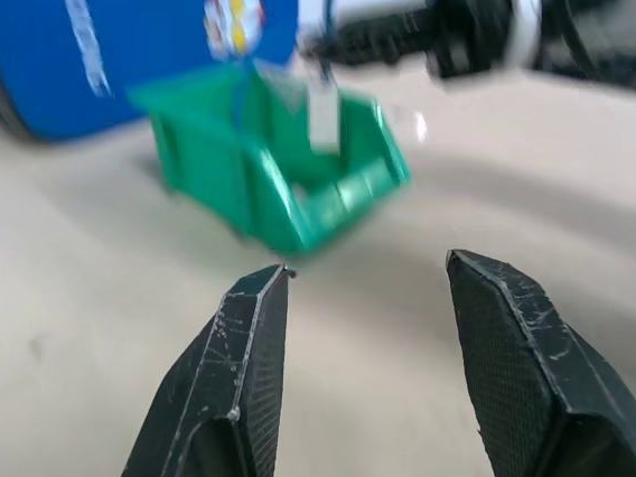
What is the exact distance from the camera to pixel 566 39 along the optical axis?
0.206m

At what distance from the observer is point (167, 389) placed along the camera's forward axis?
0.064 meters

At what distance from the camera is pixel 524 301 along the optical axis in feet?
0.233

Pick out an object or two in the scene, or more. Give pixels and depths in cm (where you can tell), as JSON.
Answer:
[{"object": "white coupler", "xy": [323, 117]}, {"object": "bin", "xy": [263, 188], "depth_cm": 24.9}]

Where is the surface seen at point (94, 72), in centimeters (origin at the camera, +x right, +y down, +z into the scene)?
(-18.8, -14.1, 37.9)

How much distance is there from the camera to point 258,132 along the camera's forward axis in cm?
36.0

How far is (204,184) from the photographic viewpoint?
30.2 cm

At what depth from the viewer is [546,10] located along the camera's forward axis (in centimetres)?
20.3

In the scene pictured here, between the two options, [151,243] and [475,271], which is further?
[151,243]

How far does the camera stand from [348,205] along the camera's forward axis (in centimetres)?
27.6

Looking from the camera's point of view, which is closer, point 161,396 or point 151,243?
point 161,396

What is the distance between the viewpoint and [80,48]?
0.364 meters

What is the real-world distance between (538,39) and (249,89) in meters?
0.217

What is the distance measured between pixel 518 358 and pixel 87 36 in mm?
412

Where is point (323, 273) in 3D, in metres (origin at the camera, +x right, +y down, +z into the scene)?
(0.003, 0.021, 0.270)

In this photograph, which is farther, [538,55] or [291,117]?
[291,117]

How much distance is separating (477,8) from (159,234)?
0.747 feet

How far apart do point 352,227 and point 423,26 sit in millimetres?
135
